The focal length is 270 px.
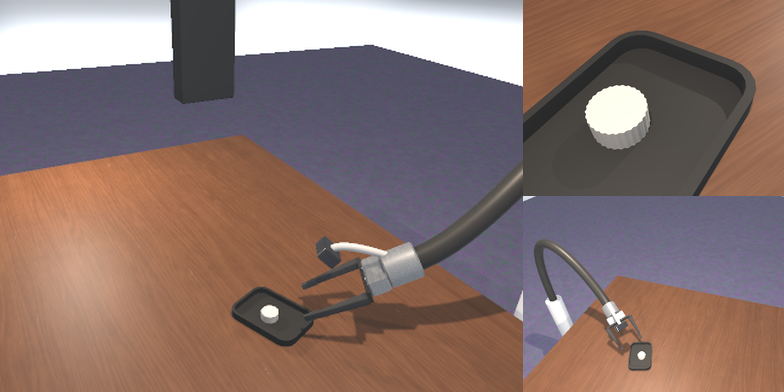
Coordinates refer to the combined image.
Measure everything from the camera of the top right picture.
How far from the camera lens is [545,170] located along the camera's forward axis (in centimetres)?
13.2

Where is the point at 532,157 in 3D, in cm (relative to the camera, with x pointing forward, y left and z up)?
(13.8, 6.2, -3.1)

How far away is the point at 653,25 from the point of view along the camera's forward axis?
0.687ft

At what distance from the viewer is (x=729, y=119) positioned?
0.130m

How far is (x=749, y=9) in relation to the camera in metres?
0.212

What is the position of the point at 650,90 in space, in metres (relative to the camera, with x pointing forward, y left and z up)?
(0.161, 0.002, 0.005)

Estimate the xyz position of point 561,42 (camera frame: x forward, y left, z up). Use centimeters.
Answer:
(20.5, 7.0, 4.2)

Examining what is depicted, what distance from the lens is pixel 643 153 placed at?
134 mm

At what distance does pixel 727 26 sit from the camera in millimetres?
201

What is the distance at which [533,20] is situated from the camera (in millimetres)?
229

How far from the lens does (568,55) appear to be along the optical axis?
7.67 inches

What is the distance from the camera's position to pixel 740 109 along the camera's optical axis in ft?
0.437
